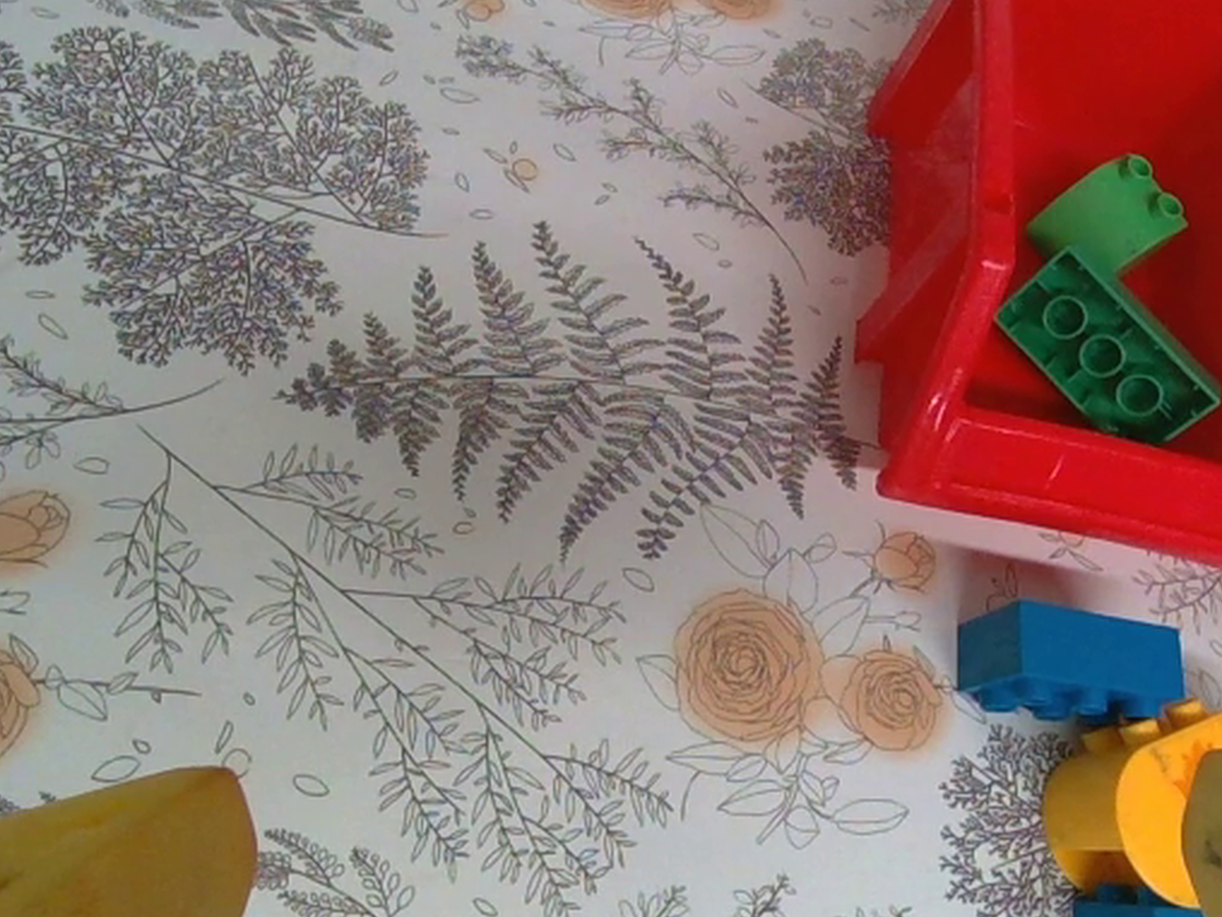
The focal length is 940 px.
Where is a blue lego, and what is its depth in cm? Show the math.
Location: (1052, 660)
Opposite edges: (958, 649), (1182, 679)
Size in pixels = √((1182 - 958)² + (679 - 649)²) = 226 px
Actual size ≈ 5.6 cm
Distance from the camera = focal length · actual size / size in pixels = 940 · 5.6 / 226 = 23.3 cm
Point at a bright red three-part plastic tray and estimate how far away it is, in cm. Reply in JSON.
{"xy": [1088, 34], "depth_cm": 30.1}
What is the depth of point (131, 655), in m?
0.208
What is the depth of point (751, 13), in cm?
33.3
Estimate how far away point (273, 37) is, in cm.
27.8
